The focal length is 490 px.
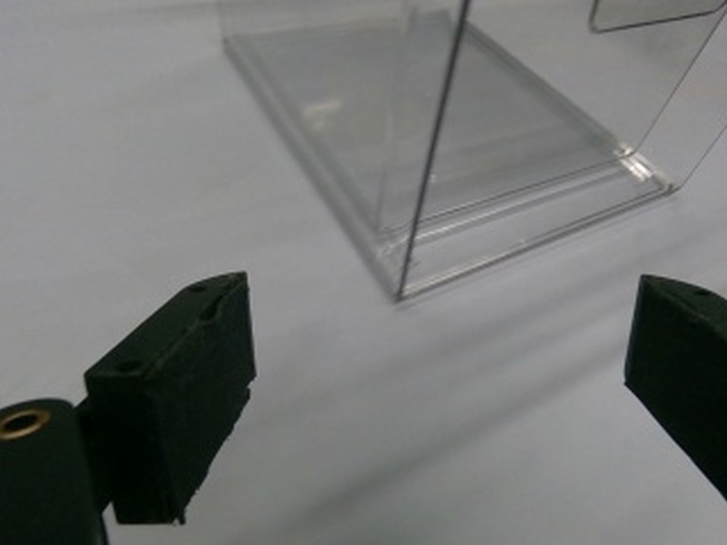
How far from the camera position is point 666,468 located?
143mm

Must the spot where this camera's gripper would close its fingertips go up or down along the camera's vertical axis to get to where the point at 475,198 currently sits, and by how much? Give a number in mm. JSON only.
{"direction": "up", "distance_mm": 40}

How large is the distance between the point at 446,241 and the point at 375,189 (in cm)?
3.9

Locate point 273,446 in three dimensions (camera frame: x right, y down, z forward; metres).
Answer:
(-0.025, 0.049, 0.141)

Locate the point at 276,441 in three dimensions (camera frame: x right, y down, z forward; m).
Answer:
(-0.025, 0.048, 0.141)

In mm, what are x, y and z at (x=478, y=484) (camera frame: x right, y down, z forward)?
(32, 60, 136)

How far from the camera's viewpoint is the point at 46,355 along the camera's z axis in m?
0.153

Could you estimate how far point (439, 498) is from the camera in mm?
134

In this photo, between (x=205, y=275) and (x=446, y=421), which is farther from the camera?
(x=205, y=275)

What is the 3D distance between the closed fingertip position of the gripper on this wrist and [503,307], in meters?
0.072

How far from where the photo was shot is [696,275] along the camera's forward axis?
195 mm

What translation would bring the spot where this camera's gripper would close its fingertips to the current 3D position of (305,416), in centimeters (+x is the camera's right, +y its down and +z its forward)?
(-3.3, 3.5, 3.4)

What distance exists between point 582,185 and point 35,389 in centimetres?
22.5

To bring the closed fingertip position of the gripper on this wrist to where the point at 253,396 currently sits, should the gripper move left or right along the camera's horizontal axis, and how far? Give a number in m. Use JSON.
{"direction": "left", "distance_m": 0.049}

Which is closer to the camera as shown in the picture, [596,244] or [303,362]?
[303,362]

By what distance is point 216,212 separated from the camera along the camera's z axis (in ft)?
0.639

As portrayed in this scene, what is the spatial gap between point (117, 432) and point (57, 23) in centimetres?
28.8

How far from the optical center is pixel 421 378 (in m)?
0.157

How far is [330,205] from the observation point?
0.202 metres

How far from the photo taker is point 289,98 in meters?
0.246

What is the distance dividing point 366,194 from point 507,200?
0.062 m

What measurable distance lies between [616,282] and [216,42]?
0.785 feet

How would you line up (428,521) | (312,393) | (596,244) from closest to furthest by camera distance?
1. (428,521)
2. (312,393)
3. (596,244)

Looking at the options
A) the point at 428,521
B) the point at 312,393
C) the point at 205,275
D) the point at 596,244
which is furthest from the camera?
the point at 596,244

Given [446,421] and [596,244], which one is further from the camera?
[596,244]

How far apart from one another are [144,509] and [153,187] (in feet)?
0.510

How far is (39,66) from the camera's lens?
246 millimetres
